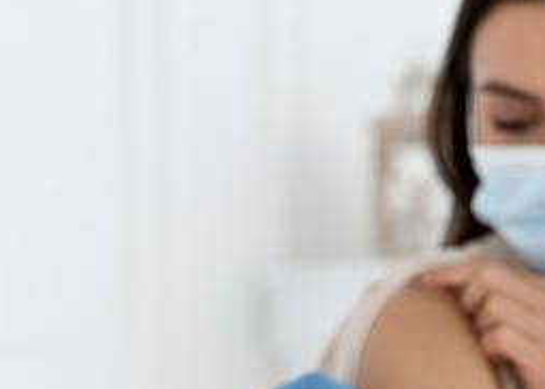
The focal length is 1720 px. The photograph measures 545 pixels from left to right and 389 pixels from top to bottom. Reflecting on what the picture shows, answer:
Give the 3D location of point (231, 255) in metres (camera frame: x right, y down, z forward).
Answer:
(-0.07, 0.11, 3.03)

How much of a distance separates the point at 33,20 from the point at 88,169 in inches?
10.5

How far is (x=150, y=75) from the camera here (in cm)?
293

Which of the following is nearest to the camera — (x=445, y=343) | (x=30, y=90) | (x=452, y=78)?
(x=445, y=343)

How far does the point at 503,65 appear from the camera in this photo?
1.79m

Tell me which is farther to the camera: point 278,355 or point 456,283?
point 278,355

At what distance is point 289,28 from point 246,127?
0.73 ft

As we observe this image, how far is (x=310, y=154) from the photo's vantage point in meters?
3.21

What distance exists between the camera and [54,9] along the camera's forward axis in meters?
2.74

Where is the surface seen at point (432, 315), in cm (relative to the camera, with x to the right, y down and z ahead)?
(15, 12, 166)

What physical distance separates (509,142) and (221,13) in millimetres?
1322

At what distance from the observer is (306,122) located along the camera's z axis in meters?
3.20

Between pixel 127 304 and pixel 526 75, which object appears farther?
pixel 127 304

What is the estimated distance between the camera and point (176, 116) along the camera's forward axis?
2952 millimetres

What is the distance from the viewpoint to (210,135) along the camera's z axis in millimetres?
3021

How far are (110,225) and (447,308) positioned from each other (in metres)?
1.25

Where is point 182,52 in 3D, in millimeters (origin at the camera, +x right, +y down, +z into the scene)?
(-155, -245, 2970)

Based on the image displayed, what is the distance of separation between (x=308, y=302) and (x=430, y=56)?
611 mm

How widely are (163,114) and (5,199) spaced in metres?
0.41

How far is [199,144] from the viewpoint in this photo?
2998 millimetres

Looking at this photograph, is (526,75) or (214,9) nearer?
(526,75)

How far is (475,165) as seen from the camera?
1.90 meters

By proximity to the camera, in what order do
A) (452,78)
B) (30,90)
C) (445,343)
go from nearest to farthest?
1. (445,343)
2. (452,78)
3. (30,90)
